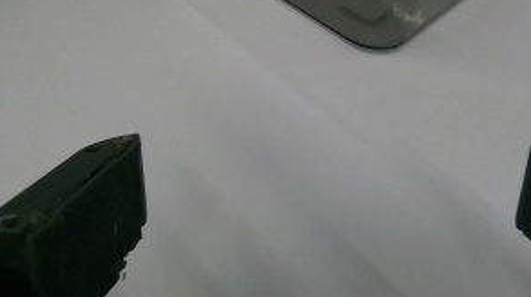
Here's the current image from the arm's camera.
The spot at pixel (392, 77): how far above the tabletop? 0.0 centimetres
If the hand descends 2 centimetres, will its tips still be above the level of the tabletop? yes
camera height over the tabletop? 12.5 centimetres
